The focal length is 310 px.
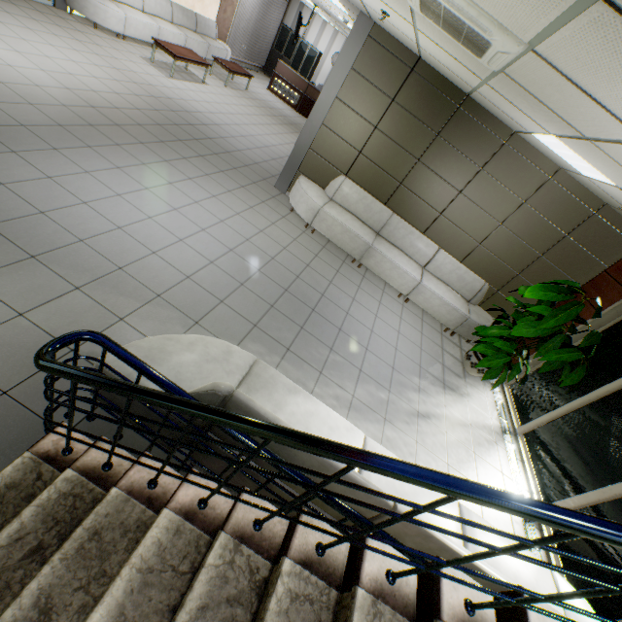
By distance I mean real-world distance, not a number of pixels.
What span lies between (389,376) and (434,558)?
11.0ft

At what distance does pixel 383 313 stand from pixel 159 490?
4.59m

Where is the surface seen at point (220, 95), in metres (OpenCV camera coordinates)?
(-2.78, -6.60, 9.53)

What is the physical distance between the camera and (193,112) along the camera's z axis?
7500mm

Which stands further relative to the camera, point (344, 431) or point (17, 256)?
point (17, 256)

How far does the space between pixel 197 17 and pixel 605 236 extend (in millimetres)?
13632

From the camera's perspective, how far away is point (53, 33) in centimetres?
640

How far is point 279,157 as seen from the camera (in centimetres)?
852

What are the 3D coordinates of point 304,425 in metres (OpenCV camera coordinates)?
(-0.05, 0.90, 2.46)

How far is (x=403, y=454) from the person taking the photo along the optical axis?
3.68 meters

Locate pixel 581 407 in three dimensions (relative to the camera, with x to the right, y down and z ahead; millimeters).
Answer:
(4120, 1472, 4734)

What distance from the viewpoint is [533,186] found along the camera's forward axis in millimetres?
5520

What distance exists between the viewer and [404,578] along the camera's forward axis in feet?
4.85

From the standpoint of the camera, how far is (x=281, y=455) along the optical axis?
6.35 ft

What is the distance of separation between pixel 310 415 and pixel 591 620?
3.00 meters

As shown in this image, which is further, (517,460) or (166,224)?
(517,460)

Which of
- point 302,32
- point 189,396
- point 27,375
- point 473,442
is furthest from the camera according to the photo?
point 302,32

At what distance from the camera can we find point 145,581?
141cm

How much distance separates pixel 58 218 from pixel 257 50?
627 inches

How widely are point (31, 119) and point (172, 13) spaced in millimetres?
8640

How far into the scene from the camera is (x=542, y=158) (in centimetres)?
529

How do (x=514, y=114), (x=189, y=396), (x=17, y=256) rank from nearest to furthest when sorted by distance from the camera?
(x=189, y=396), (x=17, y=256), (x=514, y=114)

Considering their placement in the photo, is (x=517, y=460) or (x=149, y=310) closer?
(x=149, y=310)
